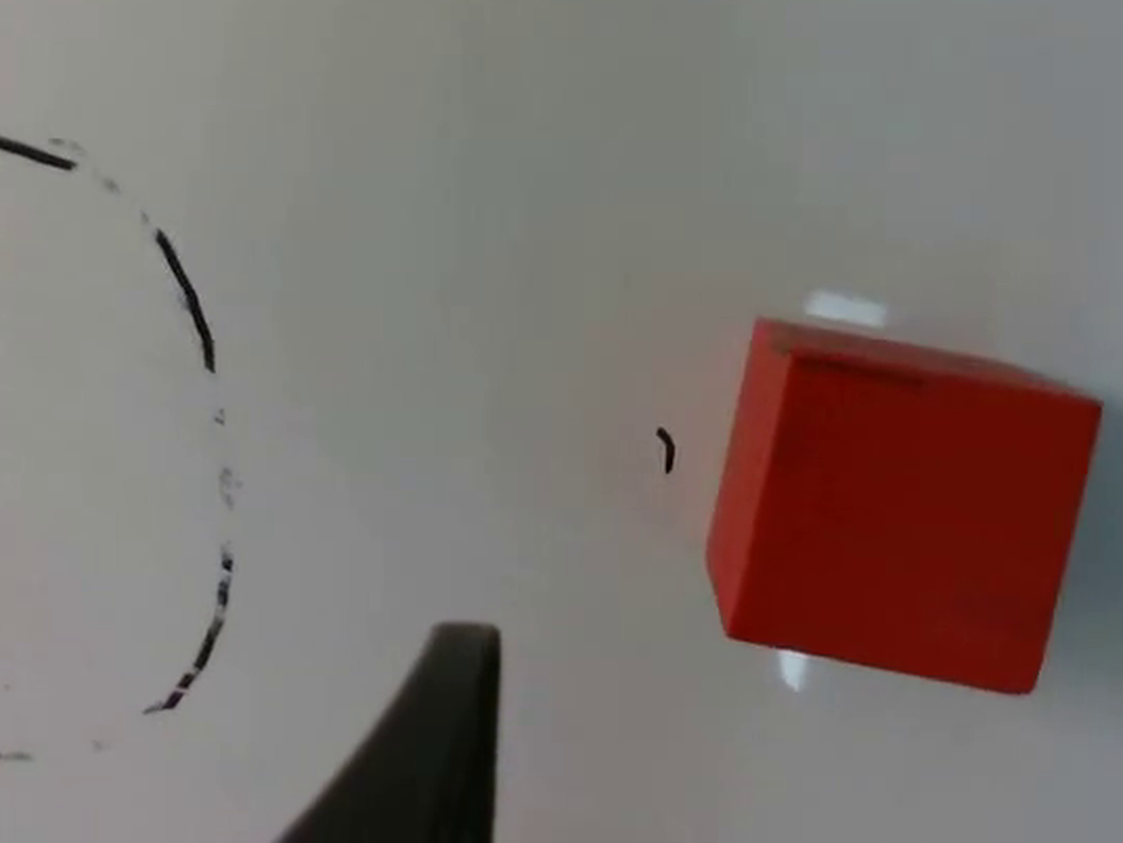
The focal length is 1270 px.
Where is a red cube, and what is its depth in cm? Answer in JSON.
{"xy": [901, 502], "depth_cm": 19.8}
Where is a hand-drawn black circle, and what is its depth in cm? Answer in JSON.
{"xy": [187, 298], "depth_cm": 25.7}
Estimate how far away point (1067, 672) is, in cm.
25.3
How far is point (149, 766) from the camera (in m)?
0.269
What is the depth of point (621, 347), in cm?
25.3
